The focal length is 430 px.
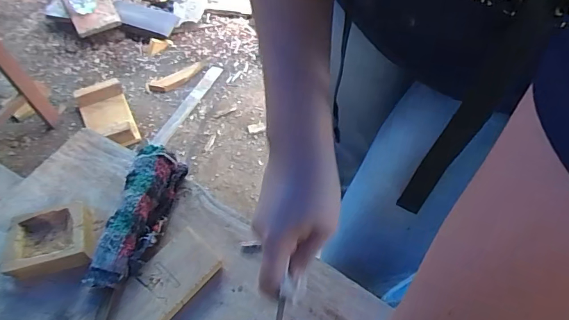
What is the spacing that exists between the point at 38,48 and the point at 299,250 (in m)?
1.757

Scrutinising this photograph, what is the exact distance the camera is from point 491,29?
302 mm

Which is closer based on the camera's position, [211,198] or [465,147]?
[465,147]

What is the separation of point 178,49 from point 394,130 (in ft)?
4.447

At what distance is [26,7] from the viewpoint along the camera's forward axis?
196.0 centimetres

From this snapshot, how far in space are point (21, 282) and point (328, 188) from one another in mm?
343

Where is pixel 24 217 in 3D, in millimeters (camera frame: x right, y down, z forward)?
(-284, 63, 462)

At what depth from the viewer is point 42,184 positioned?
0.517m

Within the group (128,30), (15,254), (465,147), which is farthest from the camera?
(128,30)

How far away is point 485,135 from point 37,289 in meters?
0.455

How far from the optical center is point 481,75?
0.321 m

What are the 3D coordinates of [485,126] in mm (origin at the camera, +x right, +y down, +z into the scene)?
(156, -26, 334)

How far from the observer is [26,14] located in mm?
1923

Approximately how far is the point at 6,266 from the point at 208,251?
204 mm

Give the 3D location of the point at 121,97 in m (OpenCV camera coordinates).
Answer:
(-0.583, -0.224, 1.521)

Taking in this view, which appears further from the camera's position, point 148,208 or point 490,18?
point 148,208

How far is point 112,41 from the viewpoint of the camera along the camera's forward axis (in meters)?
1.701

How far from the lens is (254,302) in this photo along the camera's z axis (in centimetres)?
42.8

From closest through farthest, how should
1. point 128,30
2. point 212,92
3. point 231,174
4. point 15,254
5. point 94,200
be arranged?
point 15,254 → point 94,200 → point 231,174 → point 212,92 → point 128,30

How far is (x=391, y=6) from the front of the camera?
351 millimetres

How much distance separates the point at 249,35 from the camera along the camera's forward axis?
66.97 inches

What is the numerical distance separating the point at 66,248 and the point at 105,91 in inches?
48.19

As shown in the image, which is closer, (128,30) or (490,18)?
(490,18)
